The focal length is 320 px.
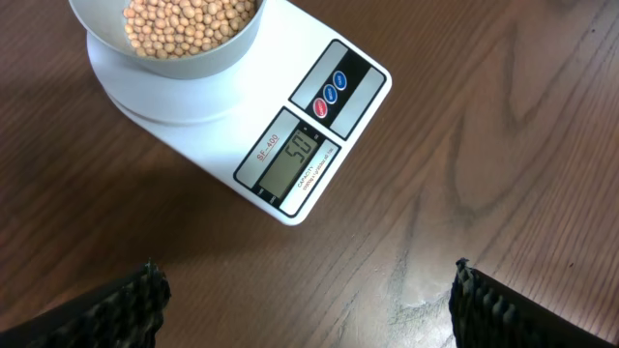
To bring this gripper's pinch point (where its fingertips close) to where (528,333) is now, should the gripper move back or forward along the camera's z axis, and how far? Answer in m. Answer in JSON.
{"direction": "back", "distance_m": 0.028}

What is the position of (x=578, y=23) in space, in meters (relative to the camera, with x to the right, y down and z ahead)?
(0.260, -0.148, 0.305)

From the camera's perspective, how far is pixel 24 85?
248 millimetres

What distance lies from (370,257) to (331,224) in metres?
0.04

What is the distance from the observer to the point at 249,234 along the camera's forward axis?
23.9 centimetres

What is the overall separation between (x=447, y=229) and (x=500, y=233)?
0.05 meters

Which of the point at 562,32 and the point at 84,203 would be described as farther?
the point at 562,32

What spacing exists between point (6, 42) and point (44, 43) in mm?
28

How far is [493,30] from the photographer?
11.62 inches

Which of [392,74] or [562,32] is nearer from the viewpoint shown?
[392,74]

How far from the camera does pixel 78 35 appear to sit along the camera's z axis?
26.0cm

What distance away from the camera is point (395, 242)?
24.8 cm

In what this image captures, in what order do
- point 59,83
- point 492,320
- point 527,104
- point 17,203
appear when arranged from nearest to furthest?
1. point 492,320
2. point 17,203
3. point 59,83
4. point 527,104

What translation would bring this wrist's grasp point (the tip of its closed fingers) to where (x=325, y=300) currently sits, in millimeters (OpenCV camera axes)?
(11, 60, 139)

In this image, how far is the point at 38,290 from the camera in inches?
8.65

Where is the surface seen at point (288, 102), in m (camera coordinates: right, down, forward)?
(-0.018, -0.055, 0.241)

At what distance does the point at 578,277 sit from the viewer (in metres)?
0.26

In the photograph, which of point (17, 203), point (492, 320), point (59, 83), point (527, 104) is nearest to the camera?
point (492, 320)

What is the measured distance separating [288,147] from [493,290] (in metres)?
0.18

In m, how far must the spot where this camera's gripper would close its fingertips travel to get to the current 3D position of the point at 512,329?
0.05

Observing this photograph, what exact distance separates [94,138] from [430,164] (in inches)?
10.70

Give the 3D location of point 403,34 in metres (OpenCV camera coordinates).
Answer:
(0.083, -0.128, 0.286)

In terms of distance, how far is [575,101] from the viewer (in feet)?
0.94

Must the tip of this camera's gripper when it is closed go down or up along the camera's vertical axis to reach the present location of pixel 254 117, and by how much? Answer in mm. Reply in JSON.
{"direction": "up", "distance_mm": 77}

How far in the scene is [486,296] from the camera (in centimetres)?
8.3

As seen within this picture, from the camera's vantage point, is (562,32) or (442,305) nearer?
(442,305)

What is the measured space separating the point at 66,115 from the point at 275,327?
0.23 metres
